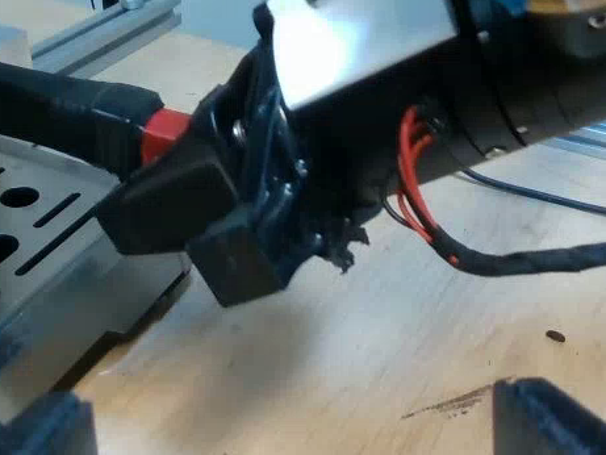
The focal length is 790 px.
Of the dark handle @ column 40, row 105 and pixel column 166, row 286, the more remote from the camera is pixel column 166, row 286.
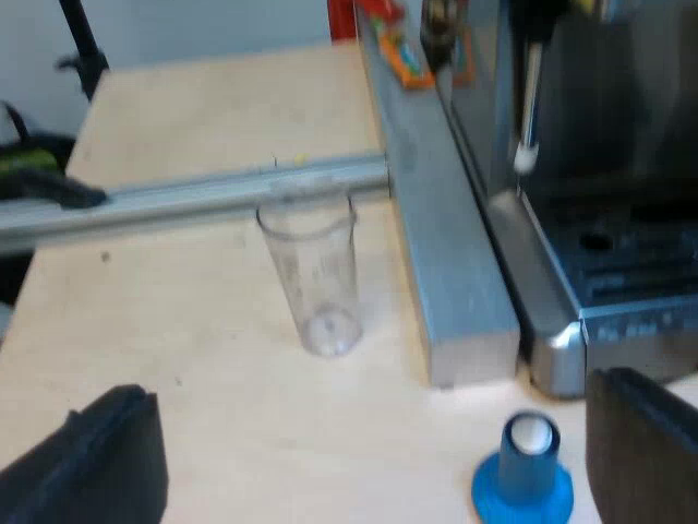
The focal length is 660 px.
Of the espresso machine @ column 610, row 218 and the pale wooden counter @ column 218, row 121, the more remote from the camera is the pale wooden counter.
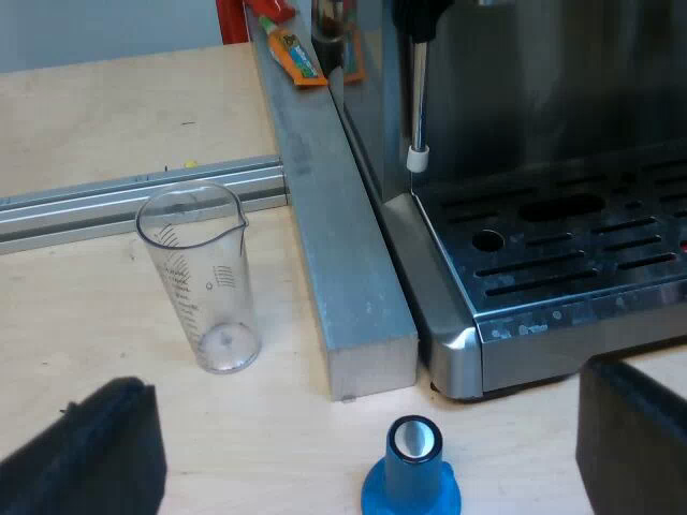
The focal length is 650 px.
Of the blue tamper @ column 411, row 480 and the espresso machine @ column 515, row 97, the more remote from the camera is the espresso machine.
